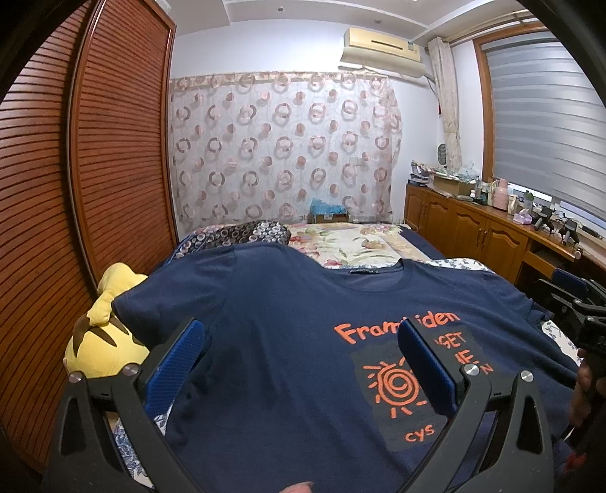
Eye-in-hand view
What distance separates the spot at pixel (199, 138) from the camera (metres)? It's roughly 1.820 metres from the lens.
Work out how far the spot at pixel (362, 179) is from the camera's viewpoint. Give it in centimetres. Estimated at 213.8 centimetres.
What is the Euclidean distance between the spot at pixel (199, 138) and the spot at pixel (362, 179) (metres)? Around 1.611 metres, point to point.
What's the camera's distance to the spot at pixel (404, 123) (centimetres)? Estimated at 195.7 centimetres.
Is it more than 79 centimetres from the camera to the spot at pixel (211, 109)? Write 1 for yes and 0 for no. 1
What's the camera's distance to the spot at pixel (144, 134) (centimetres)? Close to 79.9 centimetres.
